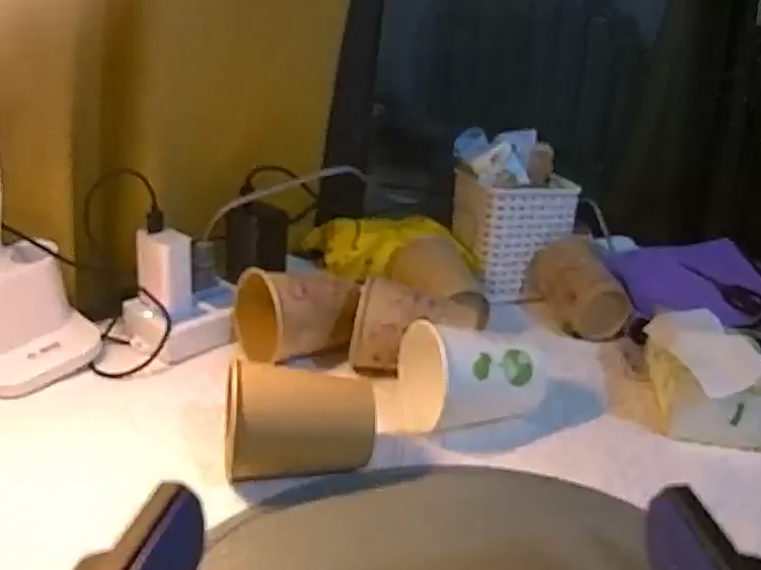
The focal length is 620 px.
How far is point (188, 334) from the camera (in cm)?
44.7
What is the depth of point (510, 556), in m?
0.304
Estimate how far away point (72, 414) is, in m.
0.365
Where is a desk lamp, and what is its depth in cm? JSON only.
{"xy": [26, 338], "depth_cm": 40.3}
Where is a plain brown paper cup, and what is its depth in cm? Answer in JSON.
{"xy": [291, 421], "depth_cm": 31.8}
